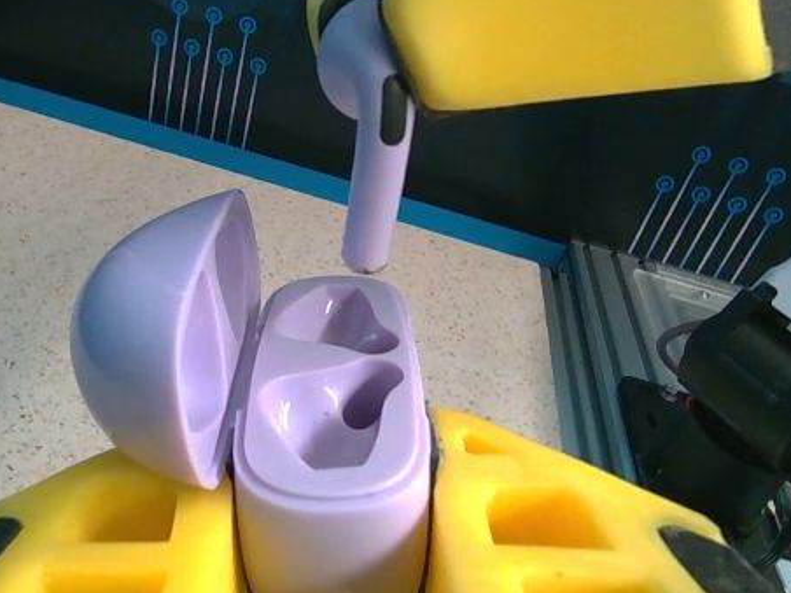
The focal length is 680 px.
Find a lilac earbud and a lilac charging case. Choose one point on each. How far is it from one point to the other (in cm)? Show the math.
Lilac earbud: pixel (364, 86), depth ≈ 7.7 cm
Lilac charging case: pixel (301, 385), depth ≈ 7.7 cm
Offset across the image ≈ 3.4 cm
Depth offset = 7.7 - 7.7 = 0.0 cm
Straight-line distance = √(offset across the image² + depth offset²) = √(3.4² + 0.0²) = 3.4 cm
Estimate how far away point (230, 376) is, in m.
0.077
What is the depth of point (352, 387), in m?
0.079
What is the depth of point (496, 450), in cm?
7.4
